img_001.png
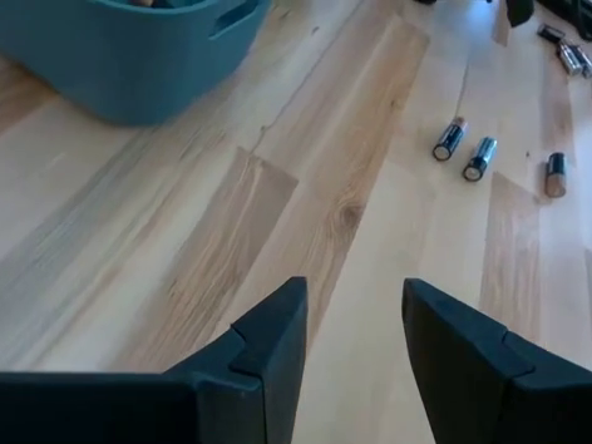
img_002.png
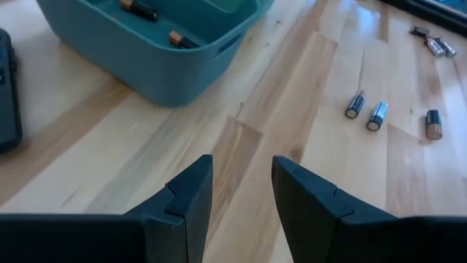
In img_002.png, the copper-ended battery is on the left.
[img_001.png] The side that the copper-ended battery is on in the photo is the right.
